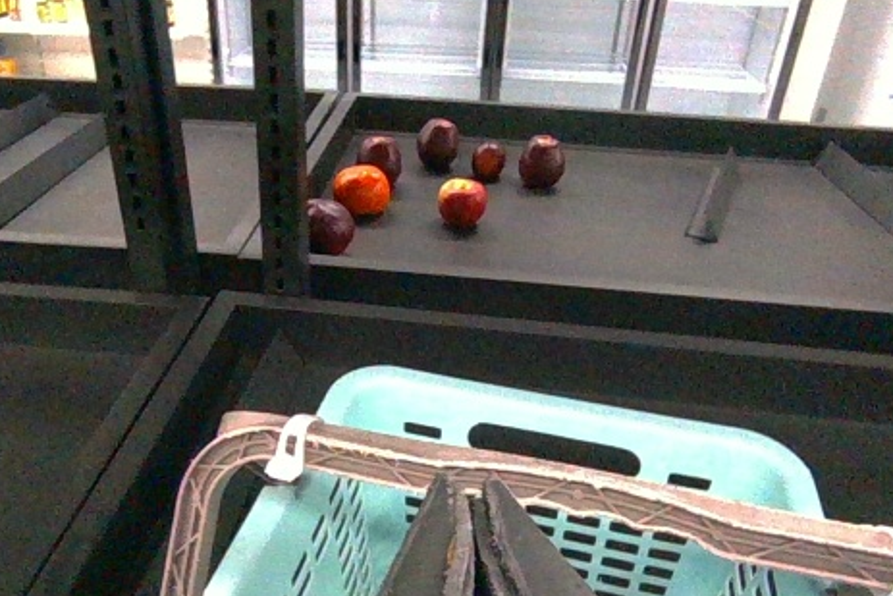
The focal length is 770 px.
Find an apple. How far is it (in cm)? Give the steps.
Location: (461, 195)
Edge pixels: (462, 178), (462, 228)
Size in pixels = 228 - 178 = 50 px
True size ≈ 8.1 cm
Distance from the camera = focal length · true size / size in pixels = 770 · 8.1 / 50 = 124.7 cm
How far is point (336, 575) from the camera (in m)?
0.47
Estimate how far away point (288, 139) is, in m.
0.75
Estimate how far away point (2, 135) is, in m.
1.46
